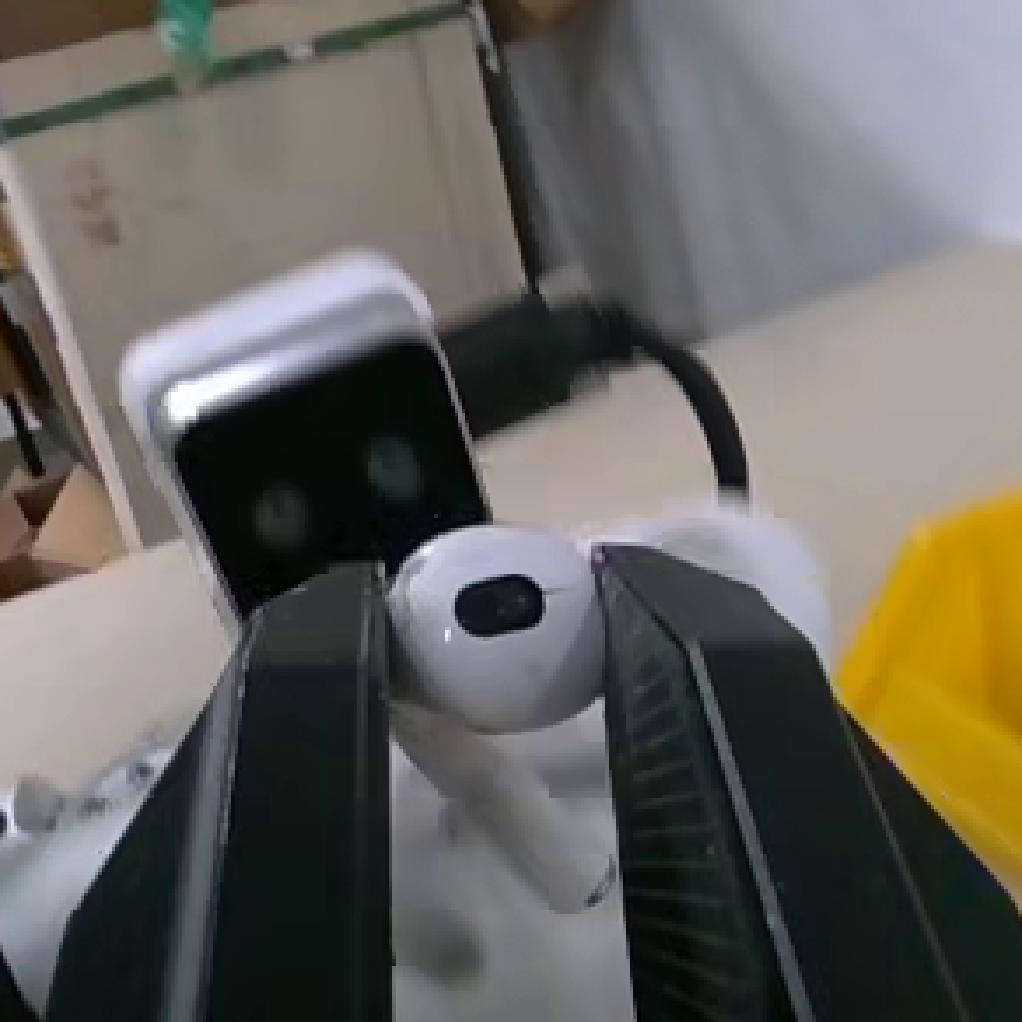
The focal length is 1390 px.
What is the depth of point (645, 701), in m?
0.082
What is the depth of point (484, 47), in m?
1.164
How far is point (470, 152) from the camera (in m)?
1.187
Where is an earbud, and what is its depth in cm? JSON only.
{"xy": [495, 607], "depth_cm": 10.2}
